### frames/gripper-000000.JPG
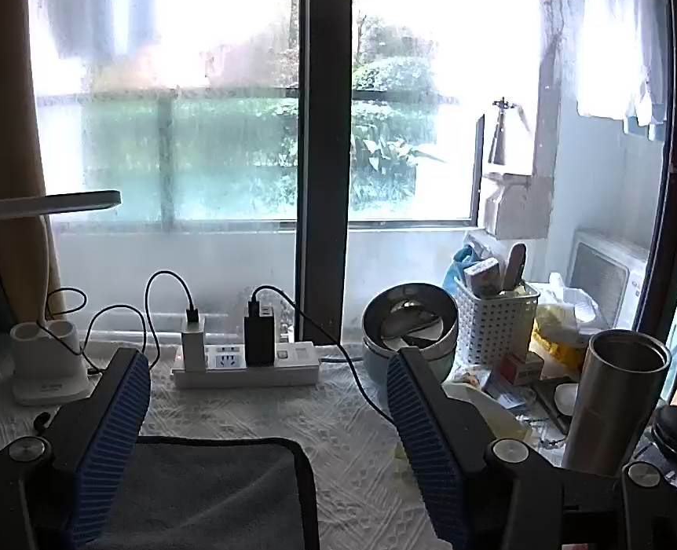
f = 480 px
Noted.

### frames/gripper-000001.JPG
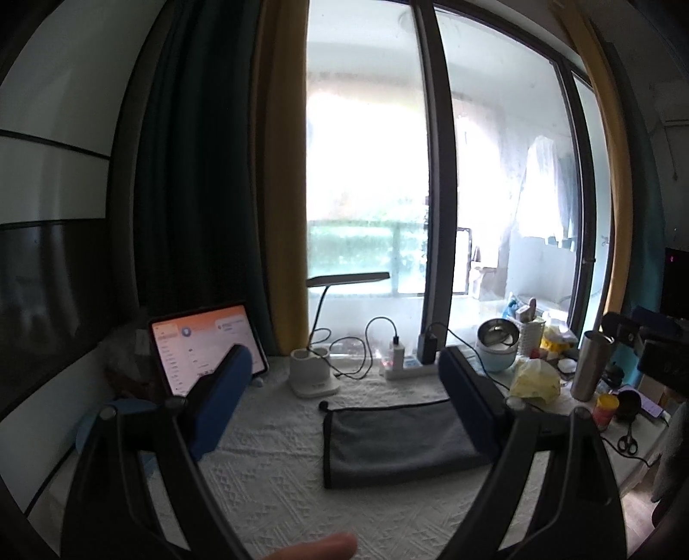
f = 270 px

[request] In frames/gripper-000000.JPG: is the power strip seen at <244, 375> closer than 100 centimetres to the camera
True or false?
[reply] True
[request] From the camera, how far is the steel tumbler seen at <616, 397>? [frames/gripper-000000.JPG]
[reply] 38.6 centimetres
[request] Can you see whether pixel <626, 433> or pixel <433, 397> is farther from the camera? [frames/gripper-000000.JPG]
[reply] Pixel <626, 433>
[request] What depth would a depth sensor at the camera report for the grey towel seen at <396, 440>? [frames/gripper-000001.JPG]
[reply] 38.4 centimetres
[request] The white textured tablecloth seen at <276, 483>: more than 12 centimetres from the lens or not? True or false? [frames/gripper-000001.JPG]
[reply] True
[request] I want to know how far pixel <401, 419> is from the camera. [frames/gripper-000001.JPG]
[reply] 44.1 centimetres
